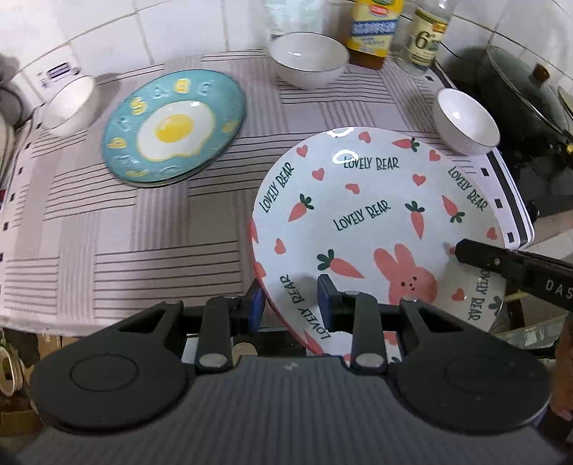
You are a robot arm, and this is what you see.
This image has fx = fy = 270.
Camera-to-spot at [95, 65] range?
13.8 inches
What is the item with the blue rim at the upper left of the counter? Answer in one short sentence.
It is a round plate with a white and yellow center, on top of a stack.
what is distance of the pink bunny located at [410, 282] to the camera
7.0 inches
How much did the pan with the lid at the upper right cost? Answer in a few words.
Can't tell from the photo.
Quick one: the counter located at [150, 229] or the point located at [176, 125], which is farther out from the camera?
The point located at [176, 125]
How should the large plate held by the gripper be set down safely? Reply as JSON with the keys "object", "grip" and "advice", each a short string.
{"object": "large decorated plate", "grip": "firm but gentle, at the rim", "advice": "Lower it slowly onto a clear, flat spot and let go only once it is fully supported."}
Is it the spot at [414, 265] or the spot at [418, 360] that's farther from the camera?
The spot at [414, 265]
